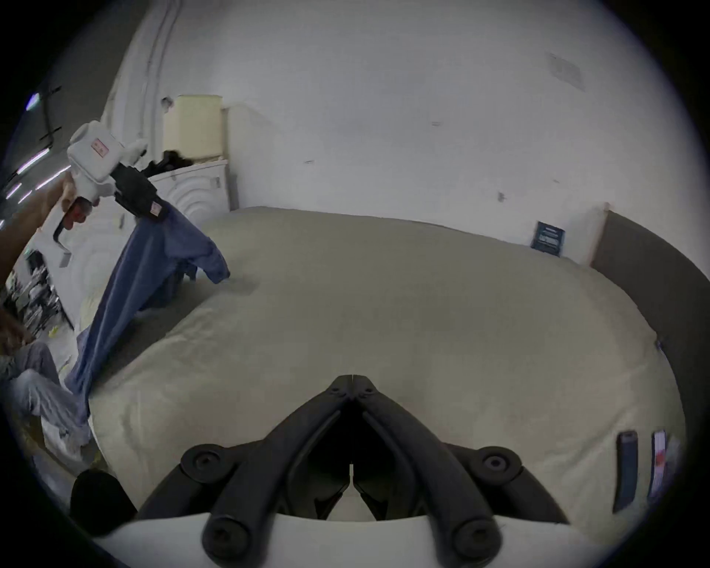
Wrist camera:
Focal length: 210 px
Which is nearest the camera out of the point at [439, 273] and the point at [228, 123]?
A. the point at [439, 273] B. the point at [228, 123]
A.
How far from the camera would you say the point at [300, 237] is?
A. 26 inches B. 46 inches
A.
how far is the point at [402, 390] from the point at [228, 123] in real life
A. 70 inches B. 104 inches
A.
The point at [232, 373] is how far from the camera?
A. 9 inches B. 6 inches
A.
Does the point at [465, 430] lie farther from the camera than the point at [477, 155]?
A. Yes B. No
B.
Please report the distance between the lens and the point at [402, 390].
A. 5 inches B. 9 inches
B.
